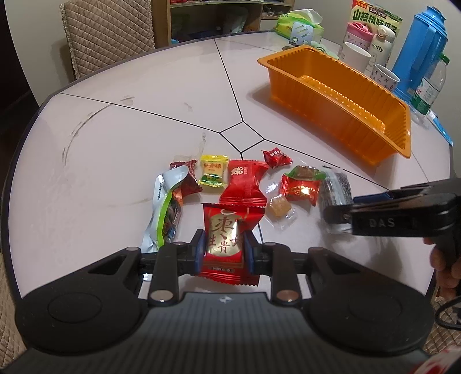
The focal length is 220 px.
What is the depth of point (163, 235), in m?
0.173
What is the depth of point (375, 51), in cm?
43.2
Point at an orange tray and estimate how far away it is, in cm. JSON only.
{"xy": [373, 110], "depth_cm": 36.3}
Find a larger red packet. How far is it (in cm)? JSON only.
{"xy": [226, 222], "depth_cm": 15.0}
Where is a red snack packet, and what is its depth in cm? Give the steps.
Position in the image: (276, 158)
Edge pixels: (275, 147), (280, 166)
Size in the image = sqrt((280 - 275)**2 + (166 - 147)**2) = 20 px
Physical size ~ 2.4 cm
Depth = focal length * physical size / size in the image = 220 * 2.4 / 20 = 26.4 cm
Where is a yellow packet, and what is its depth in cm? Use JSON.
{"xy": [213, 165], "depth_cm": 24.3}
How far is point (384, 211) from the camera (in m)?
0.121
